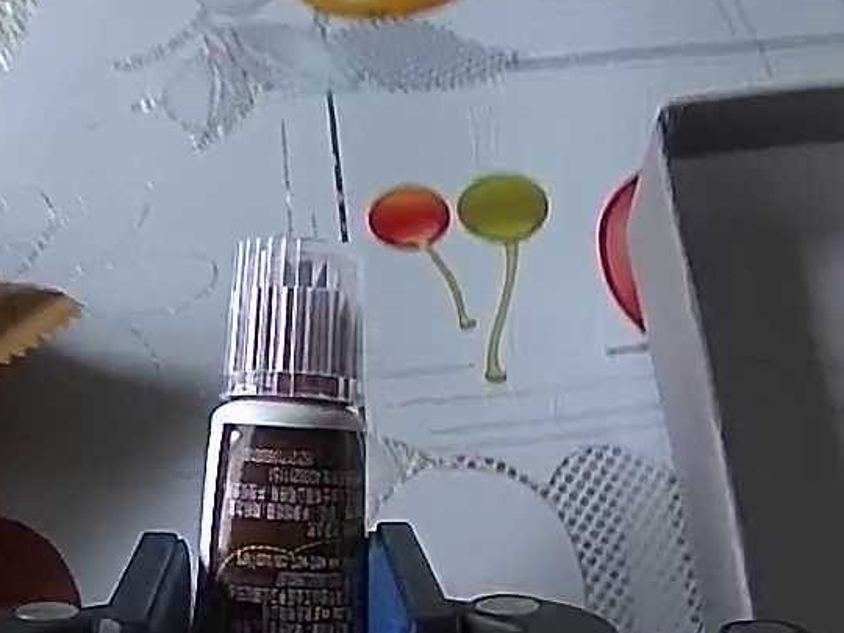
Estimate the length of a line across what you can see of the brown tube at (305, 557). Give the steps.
True span ~ 1.8 cm
Opposite edges: (202, 555), (362, 559)
Apparent span = sqrt((362 - 202)**2 + (559 - 555)**2) = 160 px
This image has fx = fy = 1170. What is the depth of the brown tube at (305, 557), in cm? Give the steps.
Depth = focal length * true span / apparent span = 1170 * 1.8 / 160 = 13.2 cm
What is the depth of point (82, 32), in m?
0.299
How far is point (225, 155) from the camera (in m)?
0.267
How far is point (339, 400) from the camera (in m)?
0.131
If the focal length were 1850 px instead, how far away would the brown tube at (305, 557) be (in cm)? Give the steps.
Depth = focal length * true span / apparent span = 1850 * 1.8 / 160 = 20.8 cm
